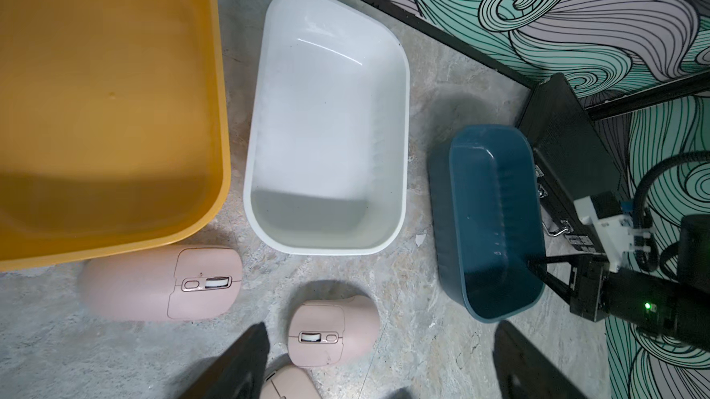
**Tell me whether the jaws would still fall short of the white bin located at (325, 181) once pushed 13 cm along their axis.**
Yes

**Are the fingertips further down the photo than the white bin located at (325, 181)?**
Yes

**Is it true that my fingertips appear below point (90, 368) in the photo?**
No

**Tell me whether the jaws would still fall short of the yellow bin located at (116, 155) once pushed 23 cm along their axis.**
No

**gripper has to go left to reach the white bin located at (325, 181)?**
Yes

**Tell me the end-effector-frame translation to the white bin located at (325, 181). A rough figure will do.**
Left 0.07 m, then down 0.06 m, then forward 0.22 m

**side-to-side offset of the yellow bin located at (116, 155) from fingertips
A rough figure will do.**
Left 0.22 m

